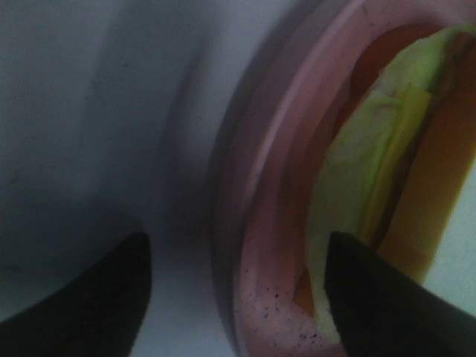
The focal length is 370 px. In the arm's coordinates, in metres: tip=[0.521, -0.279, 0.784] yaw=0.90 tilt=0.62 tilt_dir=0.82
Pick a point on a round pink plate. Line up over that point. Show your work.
Round pink plate: at (256, 224)
Where the gripper would land: (214, 239)
Gap right in the picture ~ 0.023 m
Gap up in the picture ~ -0.005 m, ignoring height (the point only appears above the landing spot because of the viewpoint)
Picture right, in the arm's axes = (cos(yaw), sin(yaw)) = (cos(0.90), sin(0.90)) = (0.622, 0.783)
Picture up, in the arm's axes = (-sin(yaw), cos(yaw)) = (-0.783, 0.622)
Move = gap right * picture right + gap up * picture up = 0.023 * (0.622, 0.783) + (-0.005) * (-0.783, 0.622) = (0.018, 0.015) m
New position = tip + move = (0.521, -0.279) + (0.018, 0.015) = (0.539, -0.264) m
Distance to move = sqrt(0.018**2 + 0.015**2) = 0.023 m
Lined up already (within 0.02 m)? 0.023 >= 0.02, so no
